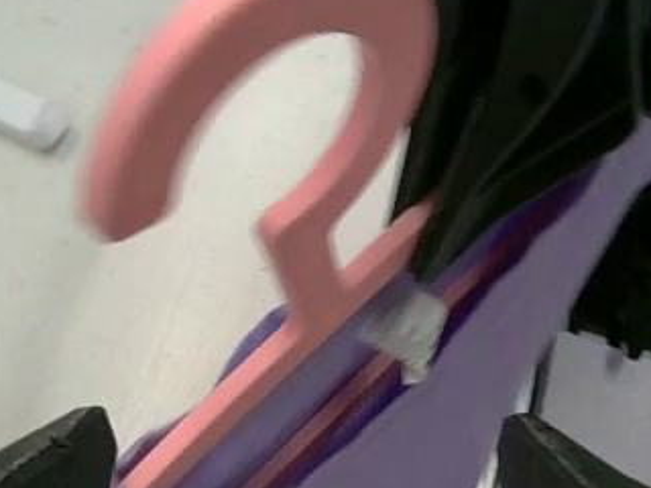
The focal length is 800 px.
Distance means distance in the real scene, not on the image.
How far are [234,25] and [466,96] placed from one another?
0.099m

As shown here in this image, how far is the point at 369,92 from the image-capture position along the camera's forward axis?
0.170 meters

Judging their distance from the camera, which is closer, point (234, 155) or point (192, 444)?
point (192, 444)

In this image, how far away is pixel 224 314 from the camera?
20.58 inches

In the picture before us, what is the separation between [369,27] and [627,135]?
110 mm

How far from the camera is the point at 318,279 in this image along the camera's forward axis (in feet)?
0.672

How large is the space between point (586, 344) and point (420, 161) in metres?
0.357

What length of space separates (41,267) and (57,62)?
0.549 ft

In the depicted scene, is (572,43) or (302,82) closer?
(572,43)

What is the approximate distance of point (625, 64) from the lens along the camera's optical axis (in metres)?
0.202

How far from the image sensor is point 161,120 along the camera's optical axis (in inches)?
5.24

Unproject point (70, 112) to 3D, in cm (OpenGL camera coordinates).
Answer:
(-18.2, 9.2, -58.3)

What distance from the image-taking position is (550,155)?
234mm

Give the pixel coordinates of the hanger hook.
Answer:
(241, 64)

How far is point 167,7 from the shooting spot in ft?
2.094

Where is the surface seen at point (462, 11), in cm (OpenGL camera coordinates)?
(3.3, 5.5, -19.6)

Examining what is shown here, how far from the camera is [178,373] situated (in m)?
0.500

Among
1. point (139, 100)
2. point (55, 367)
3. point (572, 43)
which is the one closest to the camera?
point (139, 100)
